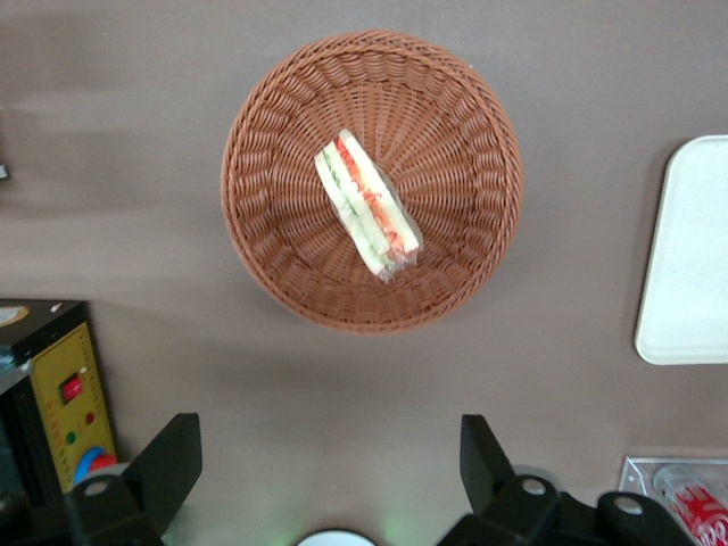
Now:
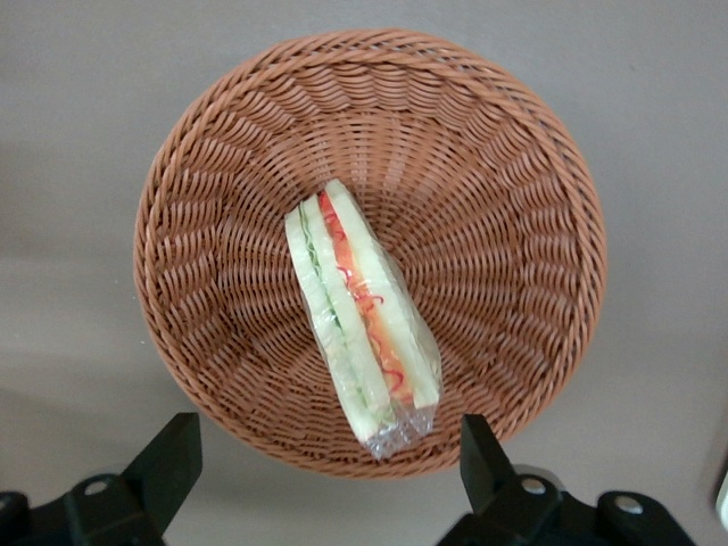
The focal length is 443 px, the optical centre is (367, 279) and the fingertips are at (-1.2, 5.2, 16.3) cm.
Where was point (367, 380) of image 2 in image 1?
[376, 239]
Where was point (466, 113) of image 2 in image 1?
[423, 77]
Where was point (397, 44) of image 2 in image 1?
[375, 39]
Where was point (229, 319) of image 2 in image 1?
[280, 235]
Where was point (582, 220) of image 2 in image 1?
[502, 137]
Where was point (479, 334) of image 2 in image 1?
[451, 229]
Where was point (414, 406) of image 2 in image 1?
[405, 251]
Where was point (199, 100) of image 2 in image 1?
[258, 85]
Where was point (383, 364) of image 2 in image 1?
[384, 230]
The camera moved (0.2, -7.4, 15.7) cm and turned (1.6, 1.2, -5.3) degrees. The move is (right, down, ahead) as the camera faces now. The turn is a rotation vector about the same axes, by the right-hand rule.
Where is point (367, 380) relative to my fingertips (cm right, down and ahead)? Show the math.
Same point in image 1: (376, 239)
Lens distortion: small
Corrected for the turn = (376, 239) rotated by (-1.6, -1.2, 5.3) degrees = (370, 252)
Disparity in y = 252 - 380 = -128 px
Pixels from centre = 252 - 279 = -27 px
Depth = (focal length × move down - pixels from centre × move ahead) / disparity = (443 × (-7.4) - (-27) × 15.7) / (-128) = (-3278.2 - (-423.9)) / (-128) = -2854.3 / (-128) = 22.3 cm
Right of the camera = (x - centre x) × depth / focal length = (367 - 367) × 22.3 / 443 = 0.0 cm
Down from the camera = (y - centre y) × depth / focal length = (380 - 279) × 22.3 / 443 = 5.1 cm
Offset = (right, down, depth) - fingertips = (0.0, 5.1, 22.3) - (-1.2, 5.2, 16.3) = (1.2, -0.1, 6.0) cm
If I closed now, would that point be between the fingertips? no
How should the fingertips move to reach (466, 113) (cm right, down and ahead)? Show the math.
Same point in image 1: (423, 77)
Lens distortion: small
Corrected for the turn = (423, 77) rotated by (-1.6, -1.2, 5.3) degrees = (431, 98)
Disparity in x = 431 - 466 = -35 px
Pixels from centre = 431 - 367 = 64 px
Depth = (focal length × move right - pixels from centre × move ahead) / disparity = (443 × 0.2 - 64 × 15.7) / (-35) = (88.6 - 1004.8) / (-35) = -916.2 / (-35) = 26.2 cm
Right of the camera = (x - centre x) × depth / focal length = (466 - 367) × 26.2 / 443 = 5.9 cm
Down from the camera = (y - centre y) × depth / focal length = (113 - 279) × 26.2 / 443 = -9.8 cm
Offset = (right, down, depth) - fingertips = (5.9, -9.8, 26.2) - (-1.2, 5.2, 16.3) = (7.1, -15.0, 9.9) cm
If I closed now, would that point be between the fingertips? no
